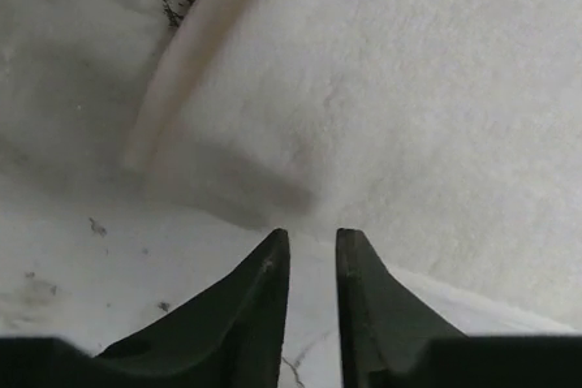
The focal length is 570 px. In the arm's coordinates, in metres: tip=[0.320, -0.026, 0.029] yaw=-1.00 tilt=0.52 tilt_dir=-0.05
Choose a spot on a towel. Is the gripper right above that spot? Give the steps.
Towel: pixel (539, 77)
Where the gripper would land: (294, 206)
Error right in the picture ≈ 0.078 m
Error up in the picture ≈ 0.032 m
Picture right, in the arm's axes = (cos(yaw), sin(yaw)) = (cos(-1.00), sin(-1.00)) = (0.540, -0.841)
Picture up, in the arm's axes = (-sin(yaw), cos(yaw)) = (0.841, 0.540)
Move = error right · picture right + error up · picture up = 0.078 · (0.540, -0.841) + 0.032 · (0.841, 0.540) = (0.069, -0.048) m
Goal = tip + move = (0.320, -0.026) + (0.069, -0.048) = (0.389, -0.074) m
Distance to move = √(0.069² + (-0.048)²) = 0.084 m
Lined up (within 0.02 m)? 0.084 ≥ 0.02, so no
